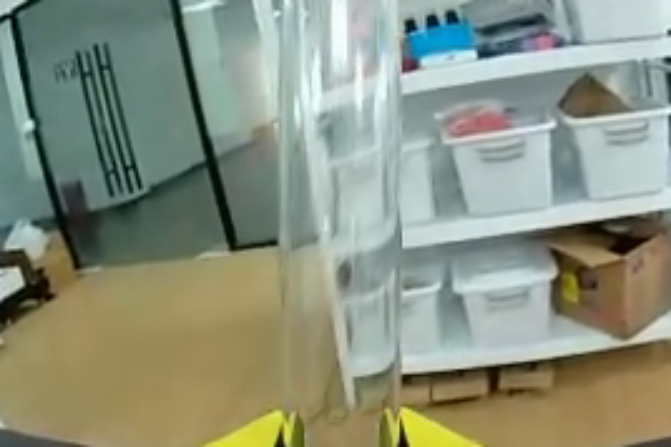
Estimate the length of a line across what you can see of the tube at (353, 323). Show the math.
Real span ~ 2.0 cm
Endpoints: (284, 323), (397, 324)
Apparent span = sqrt((397 - 284)**2 + (324 - 323)**2) = 113 px
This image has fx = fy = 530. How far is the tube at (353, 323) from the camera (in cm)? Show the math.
Distance = focal length * real span / apparent span = 530 * 2.0 / 113 = 9.4 cm
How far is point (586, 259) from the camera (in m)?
1.348
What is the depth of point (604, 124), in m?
1.231
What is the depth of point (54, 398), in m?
2.056
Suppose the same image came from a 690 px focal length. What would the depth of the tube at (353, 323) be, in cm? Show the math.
Distance = focal length * real span / apparent span = 690 * 2.0 / 113 = 12.2 cm
